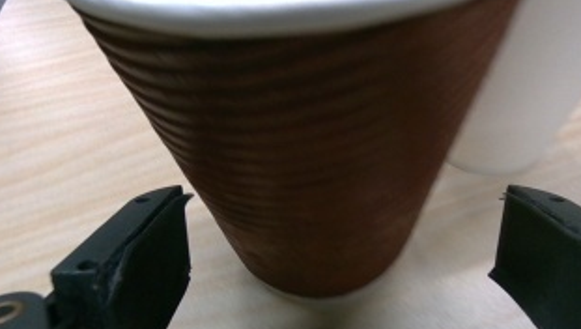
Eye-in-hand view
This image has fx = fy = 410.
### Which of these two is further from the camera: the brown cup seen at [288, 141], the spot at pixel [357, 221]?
The spot at pixel [357, 221] is the more distant one.

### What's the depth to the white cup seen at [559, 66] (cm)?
Depth: 11.8 cm.

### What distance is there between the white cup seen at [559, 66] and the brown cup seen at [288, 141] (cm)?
Approximately 9.9 cm.

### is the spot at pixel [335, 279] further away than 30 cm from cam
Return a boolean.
false

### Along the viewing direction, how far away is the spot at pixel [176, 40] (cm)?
Depth: 5.5 cm.

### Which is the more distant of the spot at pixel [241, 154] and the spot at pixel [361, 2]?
the spot at pixel [241, 154]

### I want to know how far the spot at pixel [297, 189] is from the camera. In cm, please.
About 8.0 cm.

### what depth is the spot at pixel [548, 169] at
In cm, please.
I'd say 16.3 cm.

